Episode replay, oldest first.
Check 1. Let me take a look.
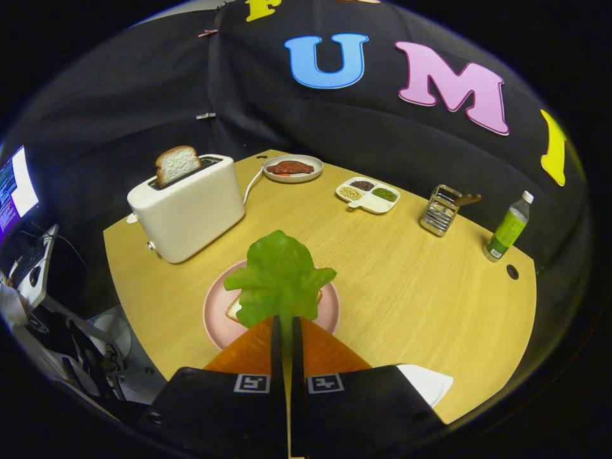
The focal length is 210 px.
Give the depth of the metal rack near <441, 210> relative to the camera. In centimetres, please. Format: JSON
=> {"result_cm": 42.0}
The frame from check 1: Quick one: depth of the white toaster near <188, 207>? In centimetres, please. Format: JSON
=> {"result_cm": 32.5}
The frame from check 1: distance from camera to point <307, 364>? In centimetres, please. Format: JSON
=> {"result_cm": 8.1}
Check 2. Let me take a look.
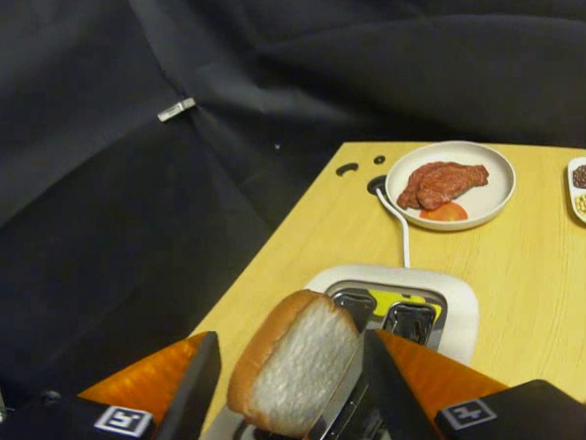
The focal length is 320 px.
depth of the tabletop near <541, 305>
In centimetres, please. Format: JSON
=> {"result_cm": 26.5}
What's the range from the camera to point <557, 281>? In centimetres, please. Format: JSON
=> {"result_cm": 27.2}
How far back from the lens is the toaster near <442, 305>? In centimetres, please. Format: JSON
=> {"result_cm": 17.1}
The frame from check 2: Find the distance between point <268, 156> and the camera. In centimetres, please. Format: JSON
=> {"result_cm": 92.8}
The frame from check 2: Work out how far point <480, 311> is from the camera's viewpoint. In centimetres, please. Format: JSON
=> {"result_cm": 29.6}
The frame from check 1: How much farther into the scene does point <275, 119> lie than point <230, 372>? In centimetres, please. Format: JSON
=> {"result_cm": 73.8}
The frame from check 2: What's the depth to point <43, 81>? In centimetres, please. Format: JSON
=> {"result_cm": 53.9}
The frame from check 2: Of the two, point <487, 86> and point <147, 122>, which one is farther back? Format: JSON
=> {"result": "point <147, 122>"}
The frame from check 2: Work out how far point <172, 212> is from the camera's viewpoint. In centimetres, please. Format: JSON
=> {"result_cm": 83.9}
